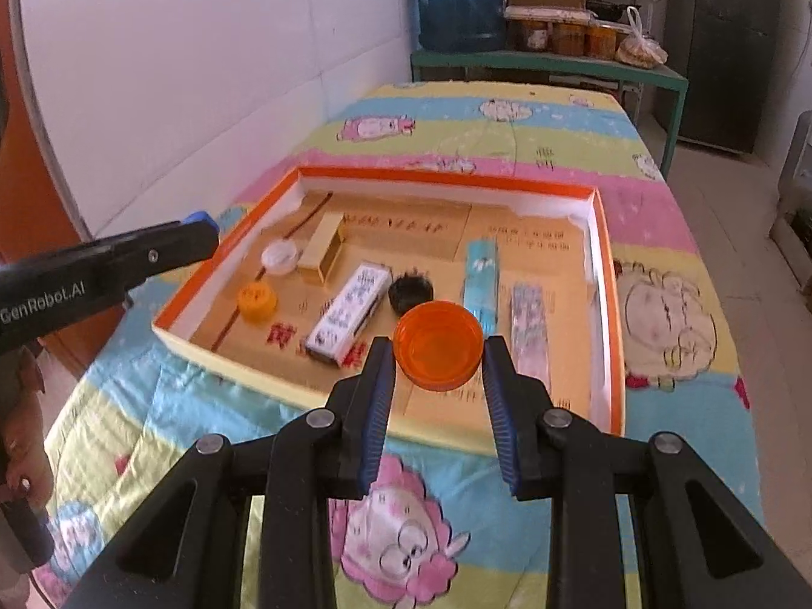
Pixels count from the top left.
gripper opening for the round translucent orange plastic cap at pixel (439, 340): 3.0 centimeters
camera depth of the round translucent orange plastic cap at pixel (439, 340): 12.5 centimeters
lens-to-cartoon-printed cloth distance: 13.9 centimeters
